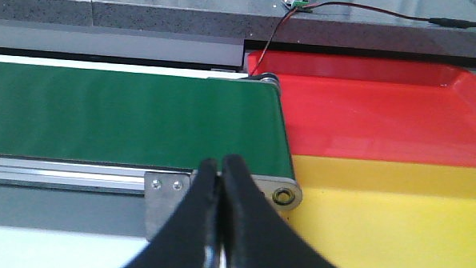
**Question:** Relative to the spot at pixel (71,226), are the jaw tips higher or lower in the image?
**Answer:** Higher.

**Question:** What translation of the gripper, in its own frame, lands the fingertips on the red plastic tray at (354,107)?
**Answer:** 0.176 m right / 0.147 m down / 0.383 m forward.

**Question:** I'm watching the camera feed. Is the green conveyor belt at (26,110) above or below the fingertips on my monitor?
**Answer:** Above.

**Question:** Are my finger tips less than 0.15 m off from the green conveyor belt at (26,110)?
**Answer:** No.

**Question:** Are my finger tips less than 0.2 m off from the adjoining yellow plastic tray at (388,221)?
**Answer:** No.

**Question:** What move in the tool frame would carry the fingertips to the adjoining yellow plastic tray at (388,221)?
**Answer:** 0.144 m right / 0.165 m down / 0.183 m forward.

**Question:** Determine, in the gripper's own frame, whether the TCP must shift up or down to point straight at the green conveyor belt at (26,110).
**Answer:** Down.

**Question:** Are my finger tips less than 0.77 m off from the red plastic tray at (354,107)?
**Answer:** Yes.

